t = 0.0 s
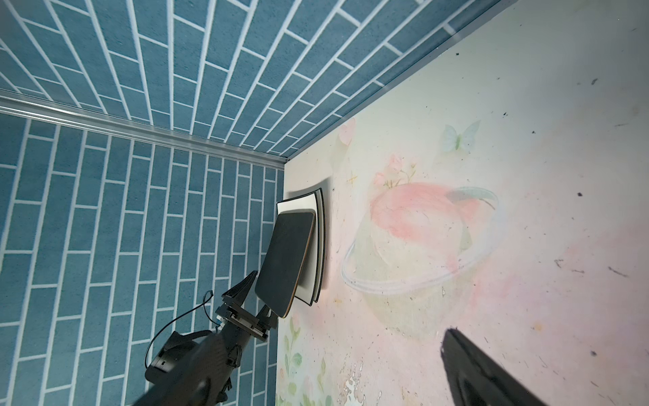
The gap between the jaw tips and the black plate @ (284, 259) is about 43 cm.
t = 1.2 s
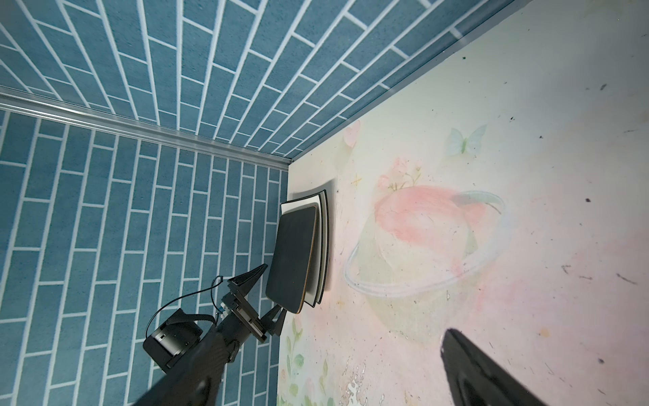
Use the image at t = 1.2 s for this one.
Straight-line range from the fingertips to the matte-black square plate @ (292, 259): 43 cm.
